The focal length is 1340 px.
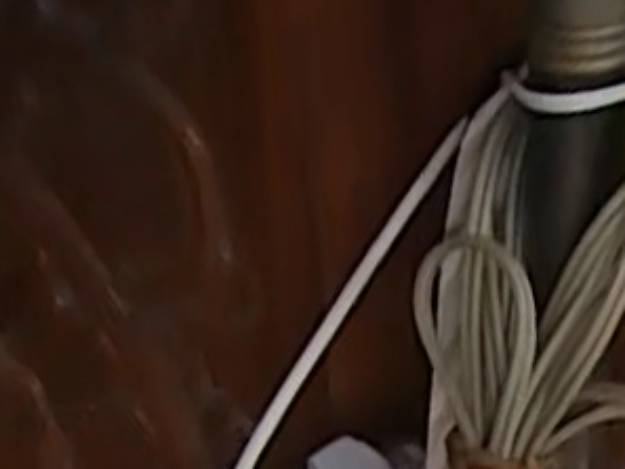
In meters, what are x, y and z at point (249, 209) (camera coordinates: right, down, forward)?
(-0.029, -0.012, 0.627)

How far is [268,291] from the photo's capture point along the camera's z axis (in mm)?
538

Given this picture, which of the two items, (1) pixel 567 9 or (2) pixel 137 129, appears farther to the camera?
(2) pixel 137 129

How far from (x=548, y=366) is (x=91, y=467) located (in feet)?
1.00

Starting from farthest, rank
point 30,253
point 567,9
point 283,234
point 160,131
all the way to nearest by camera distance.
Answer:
1. point 283,234
2. point 30,253
3. point 160,131
4. point 567,9

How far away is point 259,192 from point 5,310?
12.5 centimetres

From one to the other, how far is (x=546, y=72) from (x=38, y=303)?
0.987ft

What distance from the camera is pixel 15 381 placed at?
607mm

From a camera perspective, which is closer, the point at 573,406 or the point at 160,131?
the point at 573,406

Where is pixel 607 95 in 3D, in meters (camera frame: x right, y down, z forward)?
(0.077, -0.036, 0.348)

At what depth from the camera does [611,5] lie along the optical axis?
0.34m

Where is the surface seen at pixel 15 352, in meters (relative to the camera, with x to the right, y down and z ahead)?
(-0.133, 0.053, 0.598)

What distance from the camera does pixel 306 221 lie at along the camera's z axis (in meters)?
0.64

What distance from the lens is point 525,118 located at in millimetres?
362

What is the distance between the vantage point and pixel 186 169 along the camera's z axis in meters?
0.52

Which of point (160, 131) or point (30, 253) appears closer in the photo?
point (160, 131)

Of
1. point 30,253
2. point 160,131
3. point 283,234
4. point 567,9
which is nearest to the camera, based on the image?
point 567,9

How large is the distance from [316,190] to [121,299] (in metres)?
0.10

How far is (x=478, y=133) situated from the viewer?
0.38 metres

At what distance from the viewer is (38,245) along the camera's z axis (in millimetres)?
574

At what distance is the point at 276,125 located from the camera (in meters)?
0.55

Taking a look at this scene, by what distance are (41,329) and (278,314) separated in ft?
0.36

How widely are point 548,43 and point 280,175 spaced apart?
260 mm
